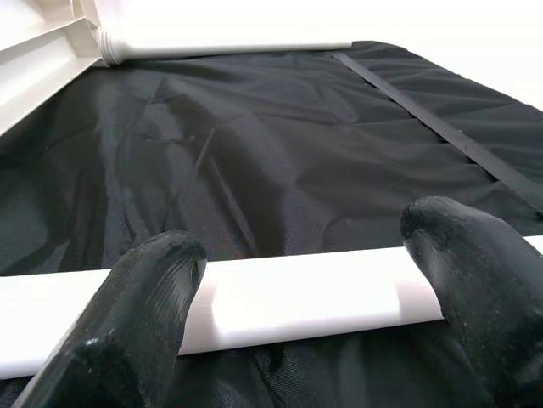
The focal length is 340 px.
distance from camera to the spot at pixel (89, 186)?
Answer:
about 231 mm
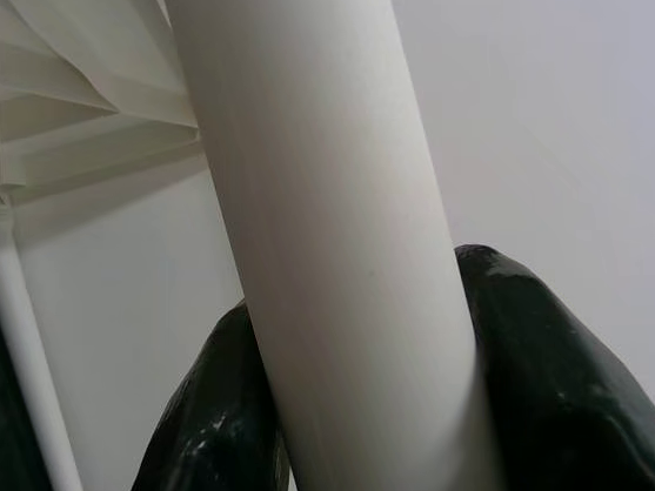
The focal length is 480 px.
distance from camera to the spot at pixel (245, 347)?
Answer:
about 69 mm
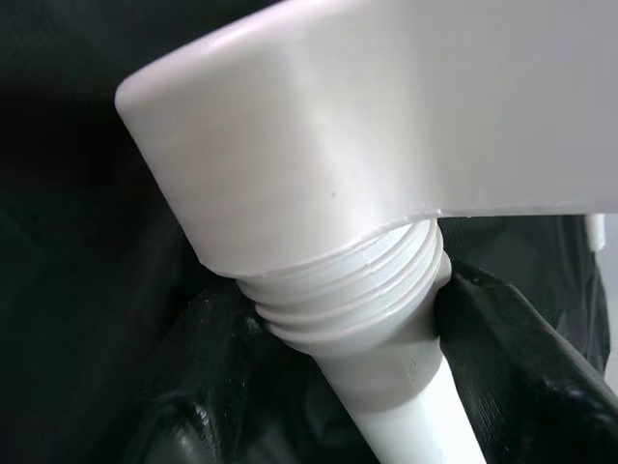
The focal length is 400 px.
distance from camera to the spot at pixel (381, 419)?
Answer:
about 94 mm
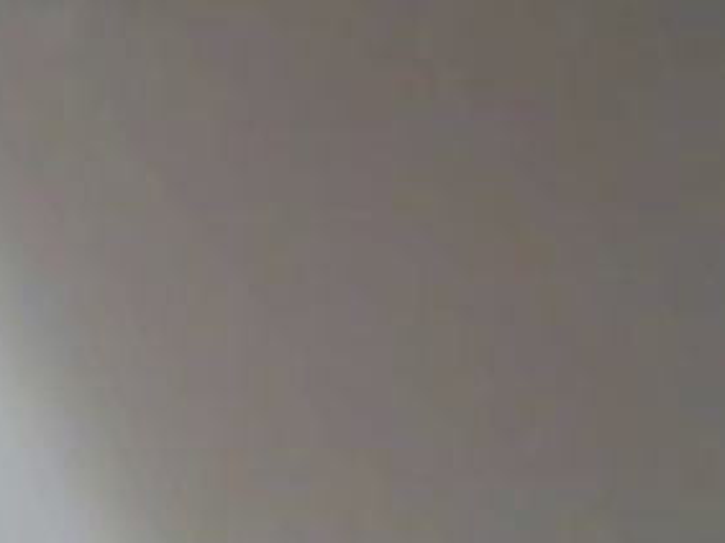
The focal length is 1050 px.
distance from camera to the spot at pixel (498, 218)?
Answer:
about 95 mm
